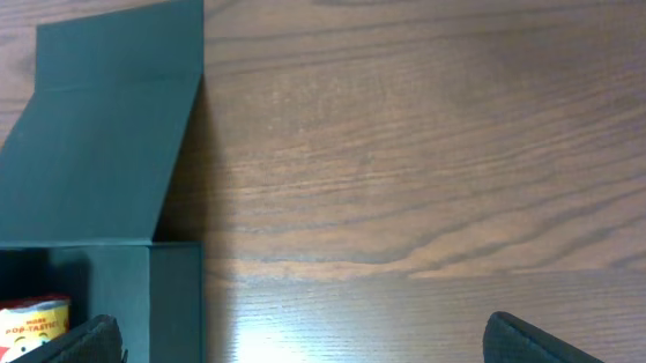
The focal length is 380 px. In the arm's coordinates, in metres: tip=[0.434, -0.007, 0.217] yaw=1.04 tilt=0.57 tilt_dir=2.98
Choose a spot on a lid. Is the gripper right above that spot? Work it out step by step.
Lid: at (73, 189)
Spot straight below the gripper: (358, 275)
Error right in the picture ≈ -0.230 m
Error up in the picture ≈ 0.069 m
Picture right, in the arm's axes = (cos(yaw), sin(yaw)) = (cos(1.04), sin(1.04)) = (0.506, 0.862)
Picture up, in the arm's axes = (-sin(yaw), cos(yaw)) = (-0.862, 0.506)
Move = error right * picture right + error up * picture up = -0.230 * (0.506, 0.862) + 0.069 * (-0.862, 0.506) = (-0.176, -0.163) m
New position = tip + move = (0.434, -0.007) + (-0.176, -0.163) = (0.258, -0.170) m
Distance to move = sqrt((-0.176)^2 + (-0.163)^2) = 0.240 m
Lined up (within 0.02 m)? 0.240 >= 0.02, so no
